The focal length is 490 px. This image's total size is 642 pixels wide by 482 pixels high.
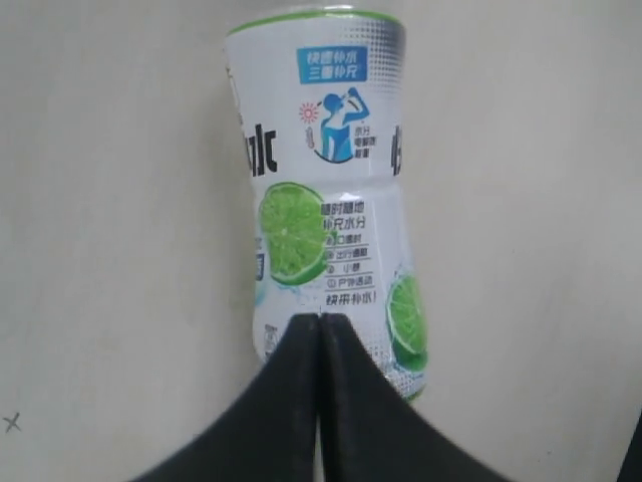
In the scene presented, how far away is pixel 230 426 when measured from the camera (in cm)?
7.1

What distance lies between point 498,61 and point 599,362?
0.563 feet

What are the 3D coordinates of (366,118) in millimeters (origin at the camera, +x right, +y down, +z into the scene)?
(16, -34, 167)

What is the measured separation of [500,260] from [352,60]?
0.146 metres

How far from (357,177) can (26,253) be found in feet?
0.480

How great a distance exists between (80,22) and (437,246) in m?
0.190

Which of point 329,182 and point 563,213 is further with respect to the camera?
point 563,213

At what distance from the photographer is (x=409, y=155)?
0.241m

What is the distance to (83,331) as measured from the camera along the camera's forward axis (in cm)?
21.9

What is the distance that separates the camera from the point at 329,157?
0.545ft

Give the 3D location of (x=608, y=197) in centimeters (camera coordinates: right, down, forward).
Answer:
(15.5, -1.1, 26.8)

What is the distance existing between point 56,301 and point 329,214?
0.132 metres

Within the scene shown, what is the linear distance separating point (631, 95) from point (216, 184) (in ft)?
0.729

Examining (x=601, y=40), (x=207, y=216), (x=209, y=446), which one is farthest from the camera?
(x=601, y=40)

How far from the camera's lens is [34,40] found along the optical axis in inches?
8.05

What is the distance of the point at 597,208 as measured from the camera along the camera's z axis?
267mm

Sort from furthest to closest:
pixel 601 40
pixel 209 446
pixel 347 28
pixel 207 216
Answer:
pixel 601 40 → pixel 207 216 → pixel 347 28 → pixel 209 446

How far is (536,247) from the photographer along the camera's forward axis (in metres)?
0.261

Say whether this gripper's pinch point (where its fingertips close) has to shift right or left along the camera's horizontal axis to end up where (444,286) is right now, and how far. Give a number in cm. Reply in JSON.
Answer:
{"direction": "right", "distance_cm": 6.2}

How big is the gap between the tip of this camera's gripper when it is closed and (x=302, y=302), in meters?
0.051

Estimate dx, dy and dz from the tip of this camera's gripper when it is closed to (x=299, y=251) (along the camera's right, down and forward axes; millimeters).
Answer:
(-8, -21, 51)

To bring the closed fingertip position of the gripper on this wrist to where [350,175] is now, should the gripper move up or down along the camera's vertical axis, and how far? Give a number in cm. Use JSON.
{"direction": "up", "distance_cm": 4.7}

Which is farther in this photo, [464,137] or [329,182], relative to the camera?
[464,137]

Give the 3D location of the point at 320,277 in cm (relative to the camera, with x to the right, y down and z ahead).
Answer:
(0.0, 2.0, 16.9)

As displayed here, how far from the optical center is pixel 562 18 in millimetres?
253

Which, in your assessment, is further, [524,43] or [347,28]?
[524,43]

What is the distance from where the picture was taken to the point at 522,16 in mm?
248
